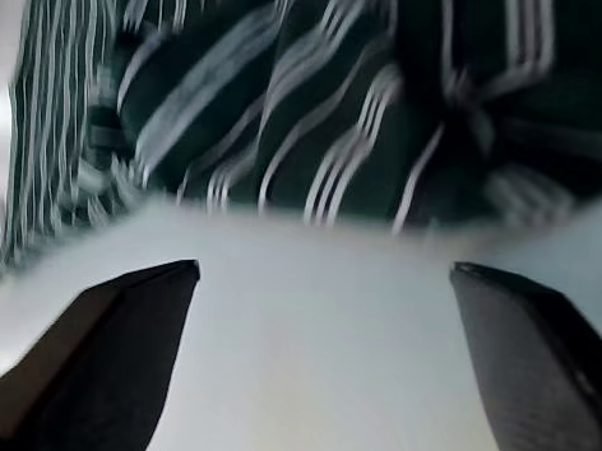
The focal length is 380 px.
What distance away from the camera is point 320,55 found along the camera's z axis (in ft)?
0.392

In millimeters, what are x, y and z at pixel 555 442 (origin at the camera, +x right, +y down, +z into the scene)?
(39, 33, 57)

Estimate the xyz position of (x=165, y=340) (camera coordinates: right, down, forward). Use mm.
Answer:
(-30, 26, 86)

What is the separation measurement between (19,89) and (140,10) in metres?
0.254

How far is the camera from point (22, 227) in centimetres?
34.8

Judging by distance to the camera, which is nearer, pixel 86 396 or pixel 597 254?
pixel 86 396

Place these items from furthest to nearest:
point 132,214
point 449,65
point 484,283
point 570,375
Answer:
point 132,214 > point 449,65 > point 484,283 > point 570,375

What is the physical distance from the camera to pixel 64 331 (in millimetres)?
64

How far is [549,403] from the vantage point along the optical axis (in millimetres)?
59

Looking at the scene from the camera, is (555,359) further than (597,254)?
No

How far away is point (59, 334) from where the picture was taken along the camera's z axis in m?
0.063

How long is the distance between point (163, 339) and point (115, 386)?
0.062 feet

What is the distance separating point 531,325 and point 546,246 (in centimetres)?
4.6

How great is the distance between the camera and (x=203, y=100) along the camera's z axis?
0.156 metres

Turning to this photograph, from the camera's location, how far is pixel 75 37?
0.973 ft

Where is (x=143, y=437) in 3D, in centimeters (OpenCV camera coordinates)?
(-3.0, 4.1, 7.4)

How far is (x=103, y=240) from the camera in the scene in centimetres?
25.7

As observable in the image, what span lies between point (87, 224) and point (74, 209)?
1.5 centimetres

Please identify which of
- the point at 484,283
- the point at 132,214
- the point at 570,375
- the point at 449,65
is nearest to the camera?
the point at 570,375

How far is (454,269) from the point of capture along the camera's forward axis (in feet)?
0.286

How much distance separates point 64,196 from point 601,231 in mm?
307

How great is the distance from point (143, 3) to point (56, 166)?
0.146 meters
